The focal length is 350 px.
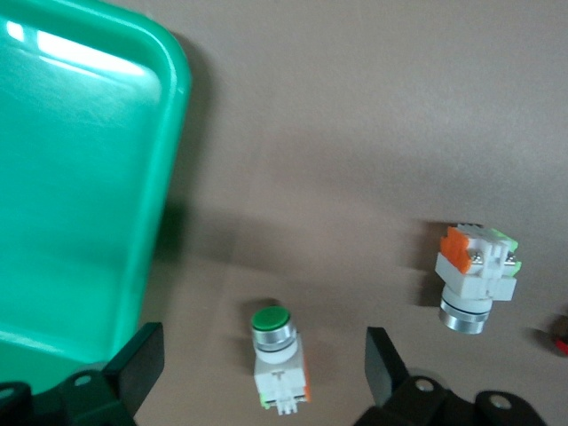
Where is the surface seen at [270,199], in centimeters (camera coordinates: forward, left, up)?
(21.3, 1.0, 1.1)

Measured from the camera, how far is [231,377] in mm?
254

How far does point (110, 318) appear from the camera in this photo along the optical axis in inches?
9.39

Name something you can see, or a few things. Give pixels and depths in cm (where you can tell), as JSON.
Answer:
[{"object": "green tray", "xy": [132, 223]}, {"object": "green-capped button", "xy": [279, 356], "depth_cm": 21.4}]

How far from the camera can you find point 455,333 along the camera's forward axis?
0.243 metres

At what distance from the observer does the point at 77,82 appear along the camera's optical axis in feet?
0.629

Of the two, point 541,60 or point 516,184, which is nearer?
point 541,60

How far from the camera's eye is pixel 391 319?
0.239 meters

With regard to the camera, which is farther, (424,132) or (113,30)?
(424,132)

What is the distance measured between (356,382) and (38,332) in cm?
23.3

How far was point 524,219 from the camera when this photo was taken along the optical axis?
0.217 metres

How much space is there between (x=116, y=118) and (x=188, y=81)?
0.057 m

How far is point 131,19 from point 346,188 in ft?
0.467

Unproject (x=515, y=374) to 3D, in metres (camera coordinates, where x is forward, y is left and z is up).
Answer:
(0.253, -0.170, -0.117)

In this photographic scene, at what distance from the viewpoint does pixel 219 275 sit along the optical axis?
0.750 ft

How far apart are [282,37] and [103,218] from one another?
0.153 m

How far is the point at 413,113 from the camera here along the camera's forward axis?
19.7 cm

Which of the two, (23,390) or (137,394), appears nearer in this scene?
(23,390)
